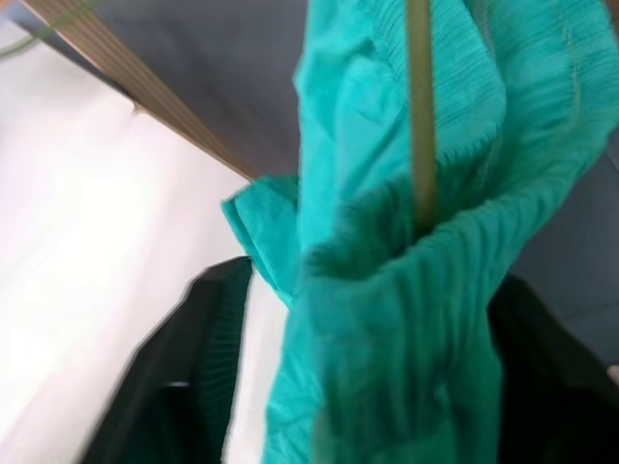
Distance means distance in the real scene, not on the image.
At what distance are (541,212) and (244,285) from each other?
64 millimetres

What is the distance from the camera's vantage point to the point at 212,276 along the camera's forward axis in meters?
0.086

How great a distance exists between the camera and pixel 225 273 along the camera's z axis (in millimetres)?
86

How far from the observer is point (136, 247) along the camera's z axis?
0.353m

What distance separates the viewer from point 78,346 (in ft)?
1.088

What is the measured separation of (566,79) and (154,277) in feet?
1.050

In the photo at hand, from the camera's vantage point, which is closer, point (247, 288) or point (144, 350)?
point (144, 350)

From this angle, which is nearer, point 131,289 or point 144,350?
point 144,350

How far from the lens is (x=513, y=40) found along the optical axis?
0.099 meters

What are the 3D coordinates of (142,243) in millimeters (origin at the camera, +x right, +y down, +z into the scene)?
(-154, 10, 353)

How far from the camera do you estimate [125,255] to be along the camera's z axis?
1.160ft

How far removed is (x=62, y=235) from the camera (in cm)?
39.2

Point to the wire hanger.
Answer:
(419, 106)

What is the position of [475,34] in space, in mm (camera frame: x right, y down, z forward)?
(40, -48, 93)

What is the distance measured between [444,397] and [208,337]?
42 millimetres

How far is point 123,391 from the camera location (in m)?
0.064

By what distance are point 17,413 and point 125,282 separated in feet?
0.473

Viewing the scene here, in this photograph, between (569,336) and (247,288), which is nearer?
(569,336)
